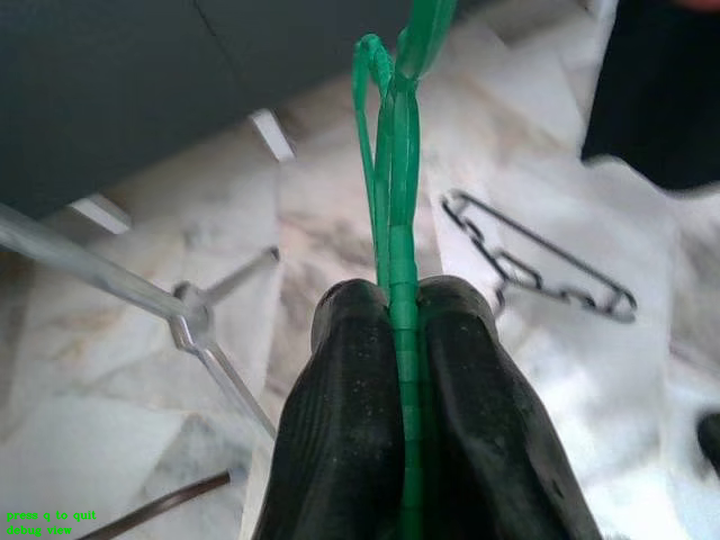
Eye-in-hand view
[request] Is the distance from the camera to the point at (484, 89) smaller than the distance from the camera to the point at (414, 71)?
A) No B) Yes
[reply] A)
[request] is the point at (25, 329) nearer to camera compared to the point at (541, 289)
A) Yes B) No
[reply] B)
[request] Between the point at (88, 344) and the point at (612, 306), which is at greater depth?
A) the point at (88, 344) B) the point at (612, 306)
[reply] A)
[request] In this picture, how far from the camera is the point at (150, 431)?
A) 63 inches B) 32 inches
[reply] B)
